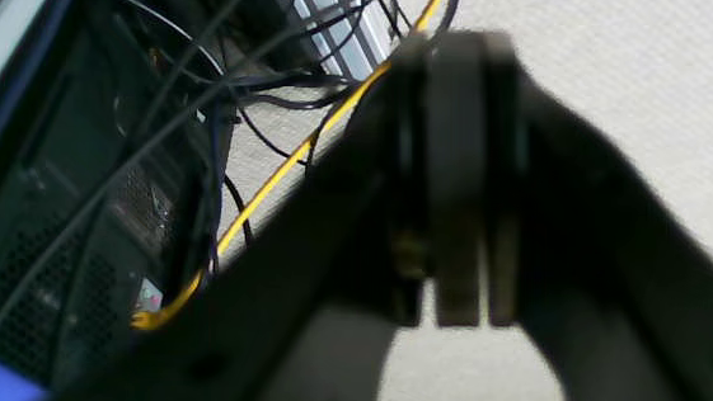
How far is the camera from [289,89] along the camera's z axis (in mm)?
713

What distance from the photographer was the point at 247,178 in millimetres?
809

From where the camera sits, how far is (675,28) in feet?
2.27

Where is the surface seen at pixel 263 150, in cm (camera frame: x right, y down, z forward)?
(-9.6, -5.7, 77.9)

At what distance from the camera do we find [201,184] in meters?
0.66

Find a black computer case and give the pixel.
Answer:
(65, 232)

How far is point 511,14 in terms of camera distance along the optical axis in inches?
27.24

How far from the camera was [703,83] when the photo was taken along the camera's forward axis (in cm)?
74.5

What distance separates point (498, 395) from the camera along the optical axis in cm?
118.0

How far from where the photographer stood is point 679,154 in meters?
0.83
